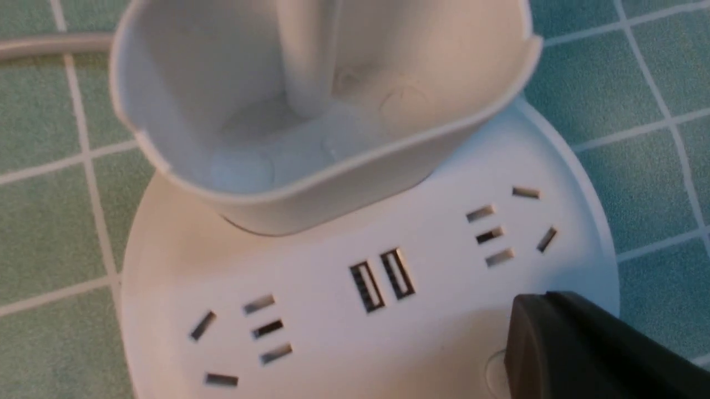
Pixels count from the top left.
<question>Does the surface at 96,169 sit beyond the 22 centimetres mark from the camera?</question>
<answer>No.</answer>
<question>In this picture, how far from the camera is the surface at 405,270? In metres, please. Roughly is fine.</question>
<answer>0.12</answer>
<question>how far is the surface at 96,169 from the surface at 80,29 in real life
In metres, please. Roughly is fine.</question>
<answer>0.04</answer>
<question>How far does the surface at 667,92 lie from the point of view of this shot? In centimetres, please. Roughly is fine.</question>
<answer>15</answer>
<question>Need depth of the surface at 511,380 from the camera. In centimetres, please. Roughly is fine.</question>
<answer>11</answer>
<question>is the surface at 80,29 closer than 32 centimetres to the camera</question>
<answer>Yes.</answer>
